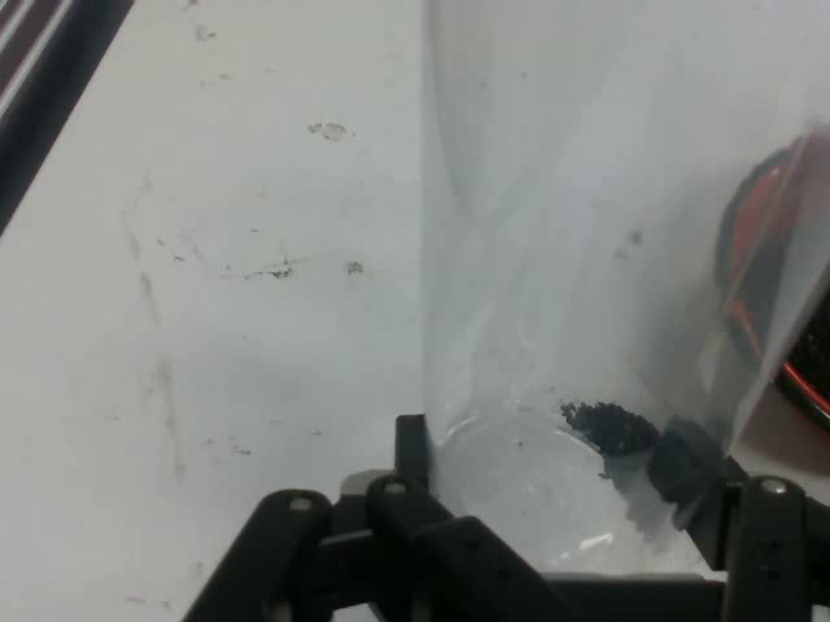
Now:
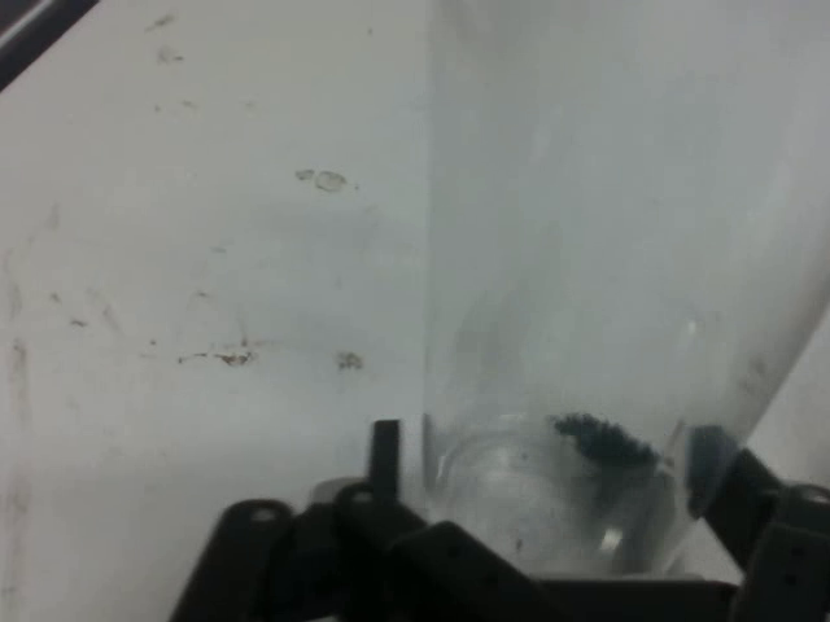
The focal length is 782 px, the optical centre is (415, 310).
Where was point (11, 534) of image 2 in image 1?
[165, 391]
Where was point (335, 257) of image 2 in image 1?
[341, 193]
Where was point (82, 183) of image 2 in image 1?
[160, 153]
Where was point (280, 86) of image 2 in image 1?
[291, 50]
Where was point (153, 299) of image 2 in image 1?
[223, 237]
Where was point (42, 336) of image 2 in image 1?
[157, 269]
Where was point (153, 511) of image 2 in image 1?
[244, 371]
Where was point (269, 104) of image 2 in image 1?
[283, 68]
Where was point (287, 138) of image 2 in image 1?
[299, 97]
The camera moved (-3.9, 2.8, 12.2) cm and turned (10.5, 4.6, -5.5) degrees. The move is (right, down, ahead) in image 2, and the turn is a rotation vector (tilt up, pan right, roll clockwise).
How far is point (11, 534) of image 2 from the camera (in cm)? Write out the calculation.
Match in image 1: (165, 391)
Lens distortion: small
With the camera's turn undone = (165, 391) rotated by (-10.5, -4.6, 5.5) degrees = (69, 515)
Shift in x = 69 - 11 = 58 px
Pixels from centre = 69 - 415 = -346 px
Depth = (focal length * move right - pixels from centre * move ahead) / shift = (782 * (-3.9) - (-346) * 12.2) / 58 = (-3049.8 - (-4221.2)) / 58 = 1171.4 / 58 = 20.2 cm
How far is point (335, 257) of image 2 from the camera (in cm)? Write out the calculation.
Match in image 1: (341, 193)
Lens distortion: small
With the camera's turn undone = (341, 193) rotated by (-10.5, -4.6, 5.5) degrees = (283, 327)
Shift in y = 327 - 257 = 70 px
Pixels from centre = 327 - 310 = 17 px
Depth = (focal length * move down - pixels from centre * move ahead) / shift = (782 * 2.8 - 17 * 12.2) / 70 = (2189.6 - 207.4) / 70 = 1982.2 / 70 = 28.3 cm
